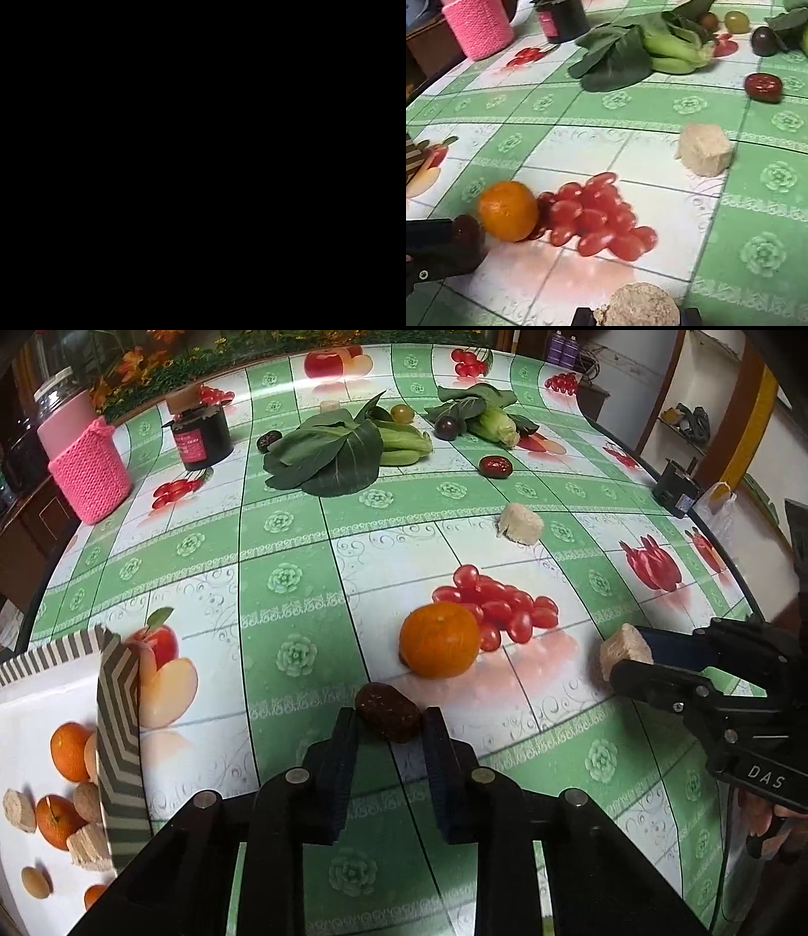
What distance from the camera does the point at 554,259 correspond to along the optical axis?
0.554 feet

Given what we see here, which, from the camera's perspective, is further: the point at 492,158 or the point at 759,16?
the point at 759,16

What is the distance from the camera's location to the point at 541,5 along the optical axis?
1.241 feet

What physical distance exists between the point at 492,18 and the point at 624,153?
13.59 inches

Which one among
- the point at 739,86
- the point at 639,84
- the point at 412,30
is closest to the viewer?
the point at 739,86

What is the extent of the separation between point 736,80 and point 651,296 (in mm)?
194

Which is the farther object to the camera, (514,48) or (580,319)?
(514,48)

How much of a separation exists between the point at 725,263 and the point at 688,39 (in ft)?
0.623

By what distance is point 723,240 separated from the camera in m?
0.149

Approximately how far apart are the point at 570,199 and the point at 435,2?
1.630 metres

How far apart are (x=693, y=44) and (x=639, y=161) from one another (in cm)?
11.6

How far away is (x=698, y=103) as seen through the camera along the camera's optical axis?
0.765ft

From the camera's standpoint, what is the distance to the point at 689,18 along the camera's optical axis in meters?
0.303

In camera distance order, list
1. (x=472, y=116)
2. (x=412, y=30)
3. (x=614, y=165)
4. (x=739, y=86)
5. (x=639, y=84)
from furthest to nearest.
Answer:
(x=412, y=30), (x=472, y=116), (x=639, y=84), (x=739, y=86), (x=614, y=165)

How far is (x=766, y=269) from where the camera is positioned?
133 millimetres

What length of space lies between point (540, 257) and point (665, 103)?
0.451 feet

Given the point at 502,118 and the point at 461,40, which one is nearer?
the point at 502,118

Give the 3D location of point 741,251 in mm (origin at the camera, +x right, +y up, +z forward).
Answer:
(60, -38, 142)

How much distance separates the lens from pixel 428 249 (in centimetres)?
15.7

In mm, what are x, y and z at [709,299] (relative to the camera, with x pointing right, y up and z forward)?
(43, -56, 131)

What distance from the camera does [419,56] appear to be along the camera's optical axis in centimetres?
150.7

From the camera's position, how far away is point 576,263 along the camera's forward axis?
6.43 inches

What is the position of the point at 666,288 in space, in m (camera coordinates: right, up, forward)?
(0.026, -0.054, 0.140)
